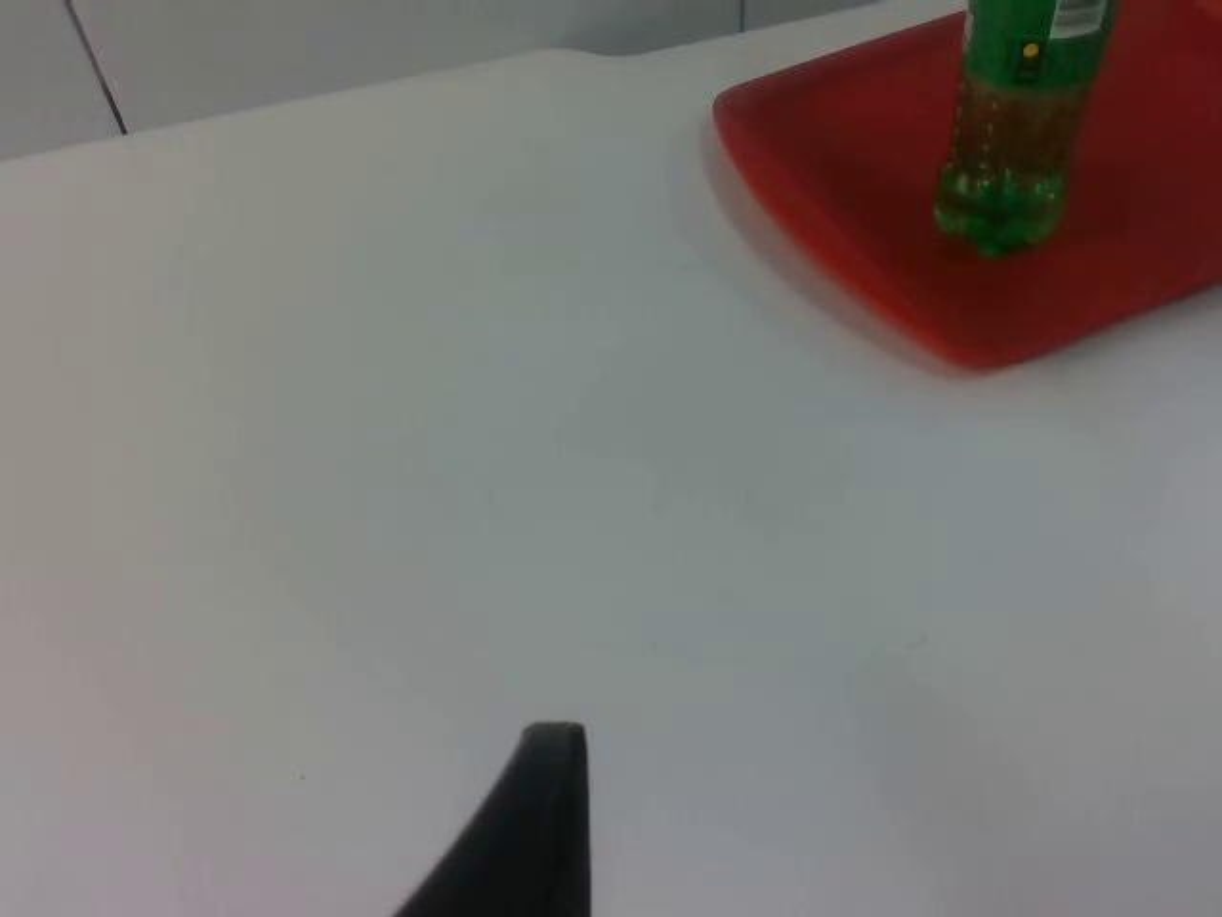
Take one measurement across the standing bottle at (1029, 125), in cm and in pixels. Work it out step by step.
Real size ≈ 5.4 cm
Edge pixels: (954, 112), (1075, 133)
Size in the image = √((1075 − 954)² + (133 − 112)²) = 123 px
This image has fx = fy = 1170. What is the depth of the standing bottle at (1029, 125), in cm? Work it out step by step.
Depth = focal length × real size ÷ size in the image = 1170 × 5.4 ÷ 123 = 51.4 cm
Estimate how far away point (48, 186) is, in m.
0.673
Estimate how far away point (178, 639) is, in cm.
46.7
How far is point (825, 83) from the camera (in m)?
0.684
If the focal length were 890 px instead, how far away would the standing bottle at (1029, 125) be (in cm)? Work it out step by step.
Depth = focal length × real size ÷ size in the image = 890 × 5.4 ÷ 123 = 39.1 cm
